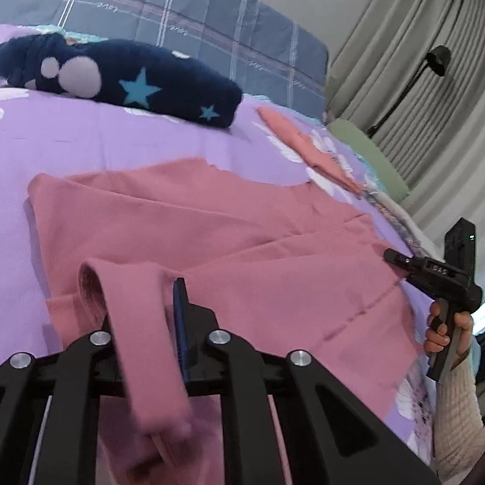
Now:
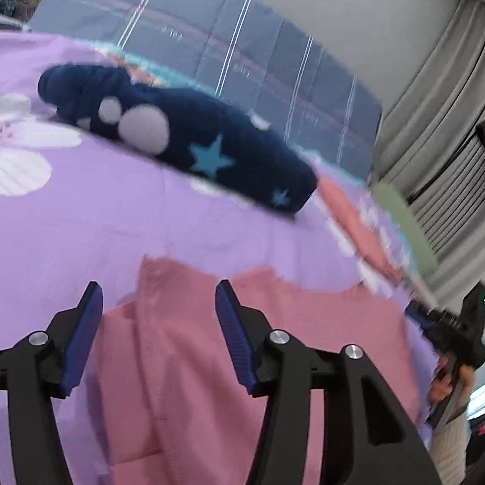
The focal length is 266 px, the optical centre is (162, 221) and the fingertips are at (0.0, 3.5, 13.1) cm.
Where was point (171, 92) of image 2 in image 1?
[100, 43]
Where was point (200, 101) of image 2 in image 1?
[125, 45]
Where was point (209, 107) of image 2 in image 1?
[133, 48]
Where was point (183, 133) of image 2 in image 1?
[113, 74]
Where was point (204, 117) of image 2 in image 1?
[128, 56]
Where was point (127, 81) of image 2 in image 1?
[62, 42]
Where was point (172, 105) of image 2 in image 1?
[100, 52]
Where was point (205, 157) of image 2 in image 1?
[134, 88]
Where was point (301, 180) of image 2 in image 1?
[226, 93]
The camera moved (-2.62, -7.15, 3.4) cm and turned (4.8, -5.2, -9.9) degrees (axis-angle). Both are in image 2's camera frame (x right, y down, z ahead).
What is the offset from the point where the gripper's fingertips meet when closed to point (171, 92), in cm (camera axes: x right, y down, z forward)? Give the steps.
In image 1: (100, 43)
Lens distortion: too large to triangulate
Depth by eye: about 27.2 cm
Right of the camera: about 1.1 cm
Down from the camera: about -14.4 cm
Offset = (right, down, depth) - fingertips = (1.1, -14.4, 27.2) - (0.0, 3.5, 13.1) = (1.1, -17.9, 14.1) cm
If I closed now, would that point be between the fingertips? no
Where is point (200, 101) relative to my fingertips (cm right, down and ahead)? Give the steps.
In image 1: (125, 45)
Lens distortion: too large to triangulate
Depth by eye: about 27.2 cm
Right of the camera: about 4.3 cm
Down from the camera: about -13.2 cm
Offset = (right, down, depth) - fingertips = (4.3, -13.2, 27.2) - (0.0, 3.5, 13.1) = (4.3, -16.7, 14.1) cm
If I closed now, would that point be between the fingertips? no
